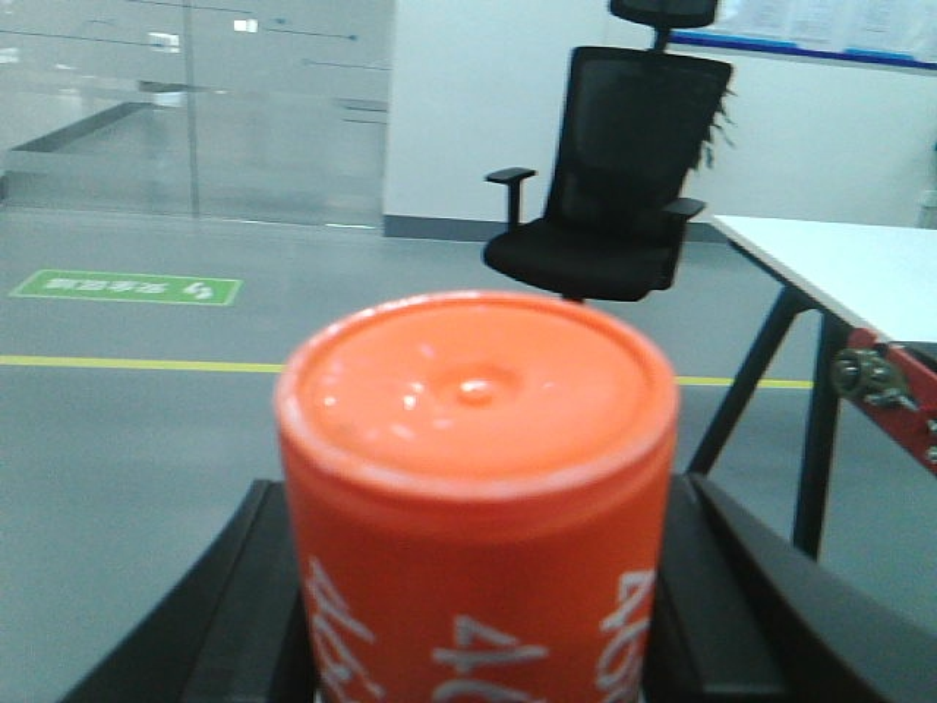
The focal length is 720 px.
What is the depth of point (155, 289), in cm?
270.7
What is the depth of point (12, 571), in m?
1.392
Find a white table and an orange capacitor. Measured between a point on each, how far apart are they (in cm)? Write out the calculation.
White table: pixel (836, 248), depth ≈ 140.1 cm
Orange capacitor: pixel (478, 469), depth ≈ 7.1 cm
Difference in the image plane ≈ 72.1 cm
Depth difference = 140.1 - 7.1 = 133.0 cm
Distance = sqrt(difference in the image plane^2 + depth difference^2) = sqrt(72.1^2 + 133.0^2) = 151.3 cm
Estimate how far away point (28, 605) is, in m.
1.321
